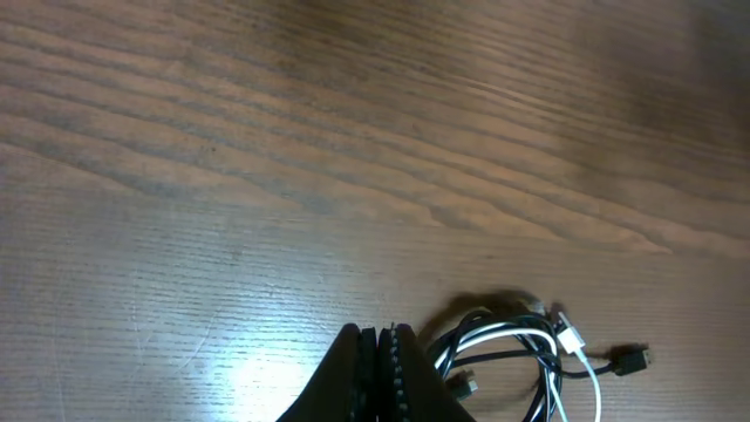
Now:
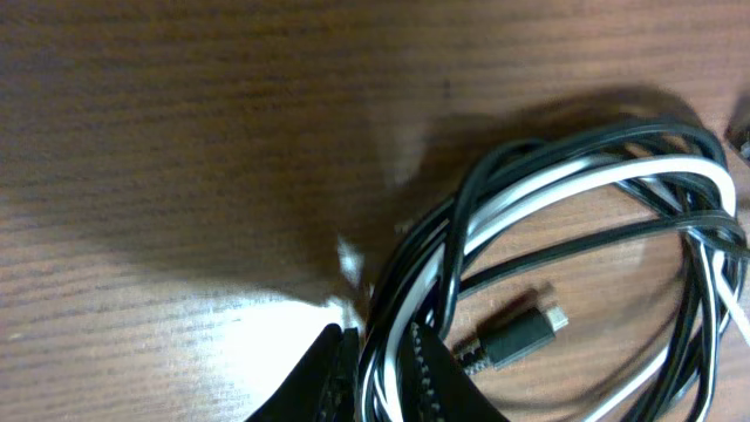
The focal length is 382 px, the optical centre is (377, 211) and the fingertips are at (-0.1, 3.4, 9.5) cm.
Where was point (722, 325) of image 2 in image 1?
[552, 409]
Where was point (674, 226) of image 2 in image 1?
[533, 355]
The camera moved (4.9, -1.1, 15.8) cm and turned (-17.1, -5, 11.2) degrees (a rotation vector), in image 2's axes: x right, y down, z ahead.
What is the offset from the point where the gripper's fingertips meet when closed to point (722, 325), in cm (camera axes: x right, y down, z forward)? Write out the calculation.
In image 1: (552, 409)
Lens distortion: small
Without the rotation = (552, 409) rotated by (17.1, 5, -11.2) degrees = (600, 249)
Parallax in x = 600 − 722 = -122 px
Pixels from centre = 600 − 377 = 223 px
Depth = (focal length × move right − pixels from centre × move ahead) ÷ parallax = (382 × 4.9 − 223 × 15.8) ÷ (-122) = (1871.8 − 3523.4) ÷ (-122) = -1651.6 ÷ (-122) = 13.5 cm
Right of the camera = (x − centre x) × depth ÷ focal length = (722 − 377) × 13.5 ÷ 382 = 12.2 cm
Down from the camera = (y − centre y) × depth ÷ focal length = (325 − 211) × 13.5 ÷ 382 = 4.0 cm
Offset = (right, down, depth) − fingertips = (12.2, 4.0, 13.5) − (-0.1, 3.4, 9.5) = (12.3, 0.6, 4.0) cm
Between the fingers? no
